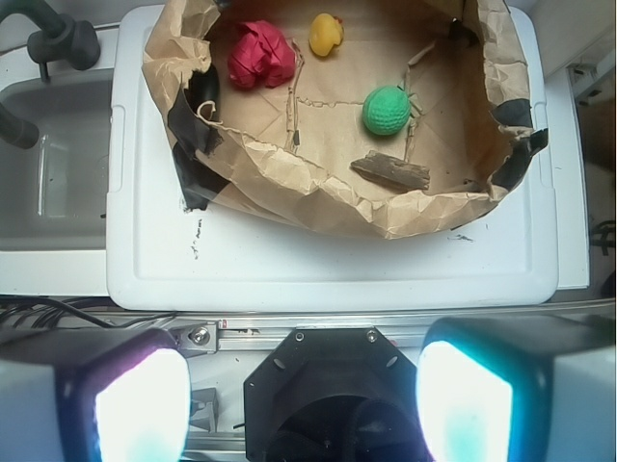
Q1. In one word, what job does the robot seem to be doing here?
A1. Picking

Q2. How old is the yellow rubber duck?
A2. The photo can't tell me how old the duck is.

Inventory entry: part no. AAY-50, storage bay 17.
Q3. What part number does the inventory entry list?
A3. The entry lists part number AAY-50.

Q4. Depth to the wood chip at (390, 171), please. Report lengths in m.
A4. 0.272 meters

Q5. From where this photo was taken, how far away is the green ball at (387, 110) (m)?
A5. 0.259 meters

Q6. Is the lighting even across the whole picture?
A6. No, two glowing patches near the bottom corners are washed out while the rest is more evenly lit.

